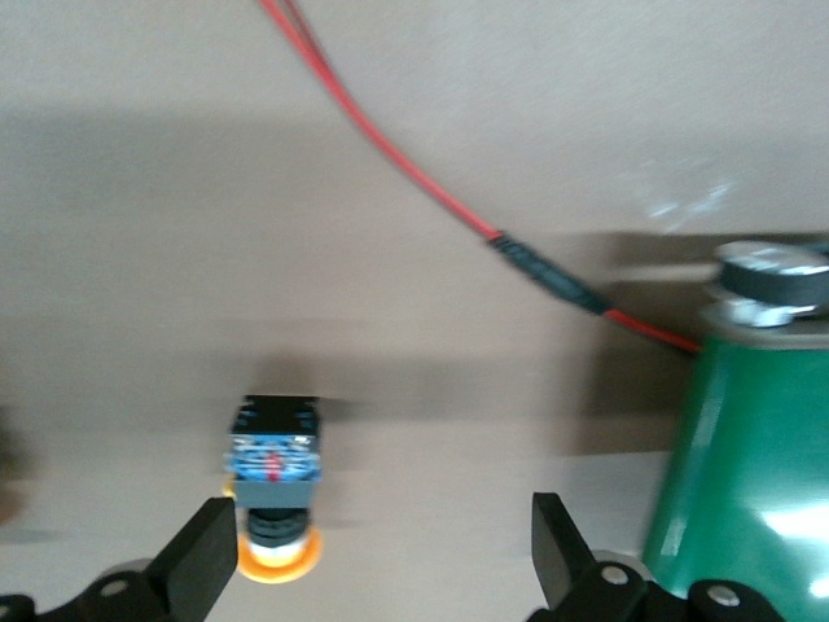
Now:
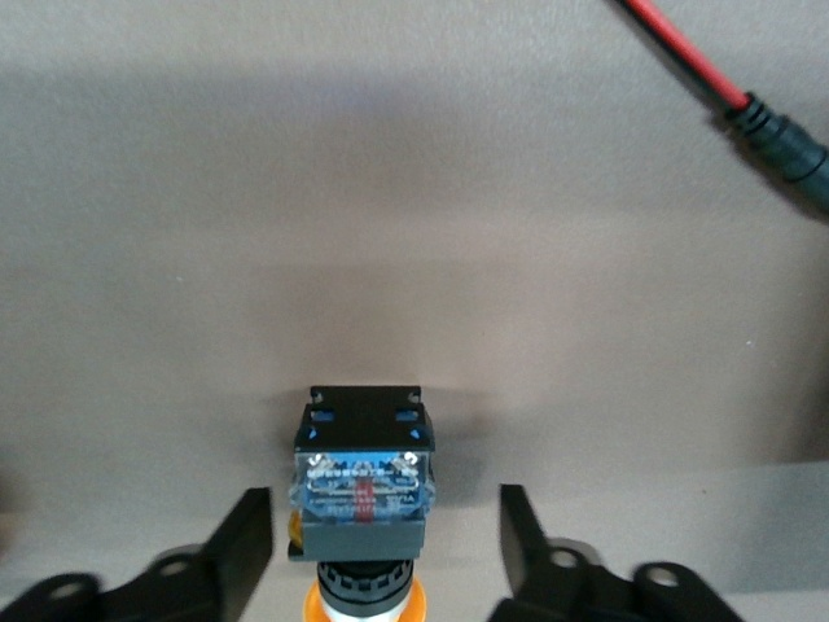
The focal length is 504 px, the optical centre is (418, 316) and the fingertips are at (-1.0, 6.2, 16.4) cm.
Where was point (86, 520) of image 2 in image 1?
[84, 485]
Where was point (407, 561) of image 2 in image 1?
[303, 510]
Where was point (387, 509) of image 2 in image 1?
[287, 472]
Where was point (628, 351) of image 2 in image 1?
[450, 377]
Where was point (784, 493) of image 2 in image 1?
[576, 476]
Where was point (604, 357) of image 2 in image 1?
[434, 380]
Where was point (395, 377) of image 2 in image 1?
[298, 390]
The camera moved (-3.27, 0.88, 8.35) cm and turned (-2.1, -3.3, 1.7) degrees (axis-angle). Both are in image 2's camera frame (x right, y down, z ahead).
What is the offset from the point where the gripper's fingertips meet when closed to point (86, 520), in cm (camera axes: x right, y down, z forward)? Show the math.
In image 1: (84, 485)
Lens distortion: small
Corrected for the turn = (84, 485) rotated by (2.1, 3.3, -1.7) degrees = (132, 468)
Parallax in y = 468 - 520 = -52 px
Pixels from centre = 468 - 316 = 152 px
Depth = (focal length × move down - pixels from centre × move ahead) / parallax = (504 × 0.88 - 152 × 8.35) / (-52) = (443.52 - 1269.2) / (-52) = -825.68 / (-52) = 15.9 cm
Right of the camera = (x - centre x) × depth / focal length = (86 - 418) × 15.9 / 504 = -10.5 cm
Down from the camera = (y - centre y) × depth / focal length = (520 - 316) × 15.9 / 504 = 6.4 cm
From the fingertips = (right, down, depth) - fingertips = (-10.5, 6.4, 15.9) - (-1.0, 6.2, 16.4) = (-9.5, 0.2, -0.5) cm
Between the fingers? no
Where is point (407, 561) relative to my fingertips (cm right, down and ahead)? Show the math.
In image 1: (303, 510)
Lens distortion: small
Corrected for the turn = (303, 510) rotated by (2.1, 3.3, -1.7) degrees = (340, 490)
Parallax in y = 490 - 561 = -71 px
Pixels from centre = 490 - 316 = 174 px
Depth = (focal length × move down - pixels from centre × move ahead) / parallax = (504 × 0.88 - 174 × 8.35) / (-71) = (443.52 - 1452.9) / (-71) = -1009.38 / (-71) = 14.2 cm
Right of the camera = (x - centre x) × depth / focal length = (407 - 418) × 14.2 / 504 = -0.3 cm
Down from the camera = (y - centre y) × depth / focal length = (561 - 316) × 14.2 / 504 = 6.9 cm
From the fingertips = (right, down, depth) - fingertips = (-0.3, 6.9, 14.2) - (-1.0, 6.2, 16.4) = (0.7, 0.7, -2.2) cm
Between the fingers? yes
